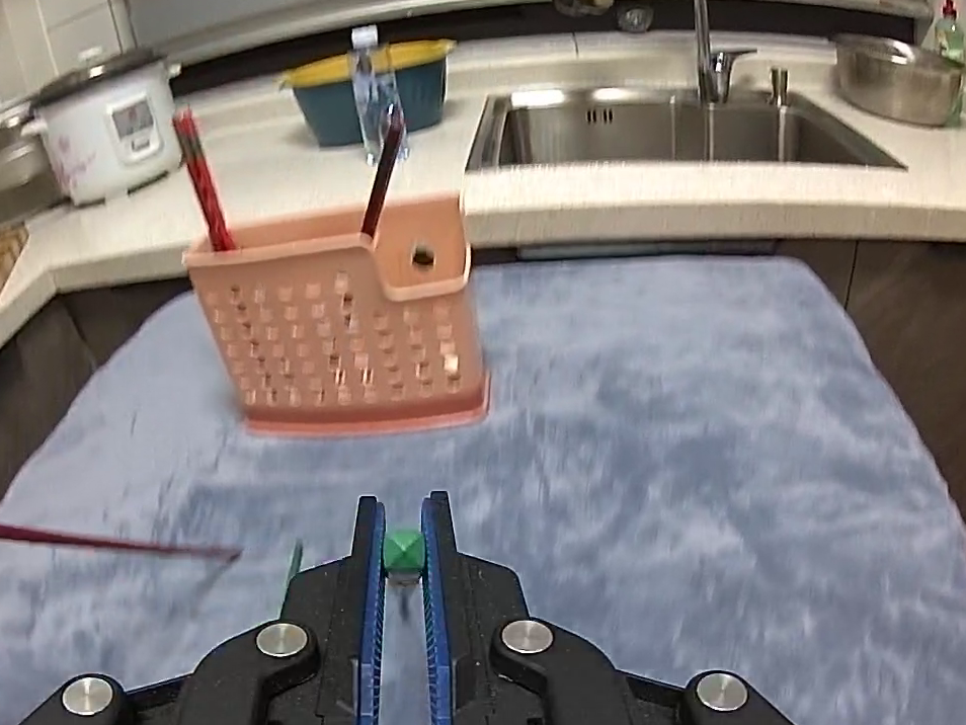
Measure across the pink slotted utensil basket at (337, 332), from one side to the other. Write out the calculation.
Physical size ~ 15.8 cm
Edge pixels: (320, 212), (353, 434)
Size in pixels = sqrt((353 - 320)**2 + (434 - 212)**2) = 224 px
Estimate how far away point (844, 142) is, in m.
0.70
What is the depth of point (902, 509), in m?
0.28
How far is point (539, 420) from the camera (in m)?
0.41
